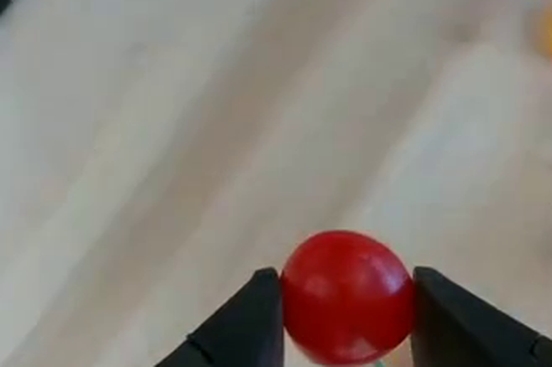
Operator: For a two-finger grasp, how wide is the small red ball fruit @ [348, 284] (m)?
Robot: Approx. 0.023 meters.
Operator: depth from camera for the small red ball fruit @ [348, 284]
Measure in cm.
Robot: Approx. 9.2 centimeters.
